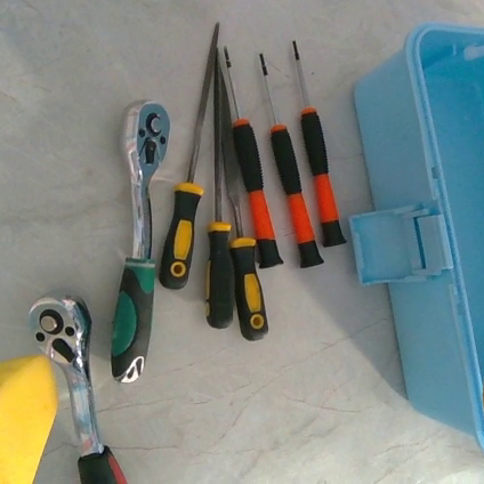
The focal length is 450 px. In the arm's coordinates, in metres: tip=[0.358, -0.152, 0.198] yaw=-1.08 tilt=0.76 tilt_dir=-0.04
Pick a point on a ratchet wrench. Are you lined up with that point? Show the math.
Ratchet wrench: pixel (61, 323)
Spot straight below the gripper: (136, 330)
Gap right in the picture ≈ -0.036 m
Gap up in the picture ≈ 0.005 m
Picture right, in the arm's axes = (cos(yaw), sin(yaw)) = (cos(-1.08), sin(-1.08)) = (0.471, -0.882)
Picture up, in the arm's axes = (-sin(yaw), cos(yaw)) = (0.882, 0.471)
Move = gap right × picture right + gap up × picture up = -0.036 × (0.471, -0.882) + 0.005 × (0.882, 0.471) = (-0.013, 0.034) m
Goal = tip + move = (0.358, -0.152) + (-0.013, 0.034) = (0.345, -0.118) m
Distance to move = √((-0.013)² + 0.034²) = 0.036 m
Lined up (within 0.02 m)? 0.036 ≥ 0.02, so no
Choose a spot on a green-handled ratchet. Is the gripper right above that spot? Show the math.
Green-handled ratchet: pixel (147, 129)
Spot straight below the gripper: (136, 330)
Gap right in the picture ≈ 0.000 m
Gap up in the picture ≈ 0.109 m
Picture right, in the arm's axes = (cos(yaw), sin(yaw)) = (cos(-1.08), sin(-1.08)) = (0.471, -0.882)
Picture up, in the arm's axes = (-sin(yaw), cos(yaw)) = (0.882, 0.471)
Move = gap right × picture right + gap up × picture up = 0.000 × (0.471, -0.882) + 0.109 × (0.882, 0.471) = (0.096, 0.051) m
Goal = tip + move = (0.358, -0.152) + (0.096, 0.051) = (0.454, -0.101) m
Distance to move = √(0.096² + 0.051²) = 0.109 m
Lined up (within 0.02 m)? 0.109 ≥ 0.02, so no
